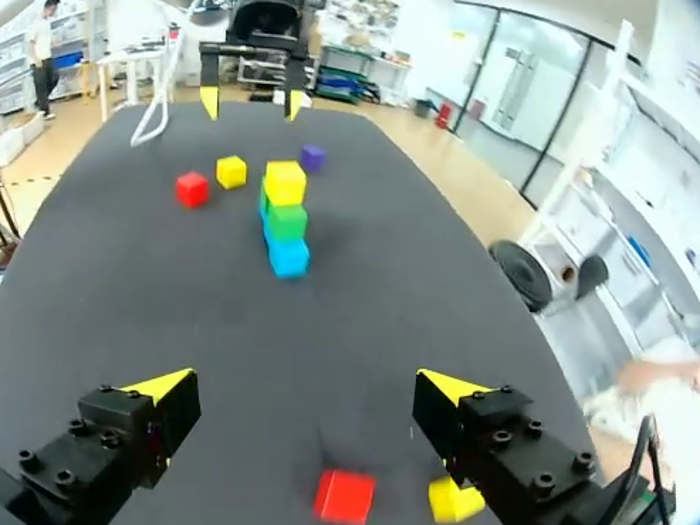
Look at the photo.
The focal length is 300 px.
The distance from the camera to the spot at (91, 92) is 230.9 cm.
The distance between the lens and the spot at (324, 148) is 54.6 cm.
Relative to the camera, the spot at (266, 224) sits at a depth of 32.0 cm.
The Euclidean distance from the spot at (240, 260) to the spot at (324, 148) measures 33.8 cm.
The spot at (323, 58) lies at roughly 353.9 cm from the camera.
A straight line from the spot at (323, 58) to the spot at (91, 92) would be 325.6 cm long.
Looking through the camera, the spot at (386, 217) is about 43.1 cm away.
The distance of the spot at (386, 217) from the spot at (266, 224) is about 18.4 cm.
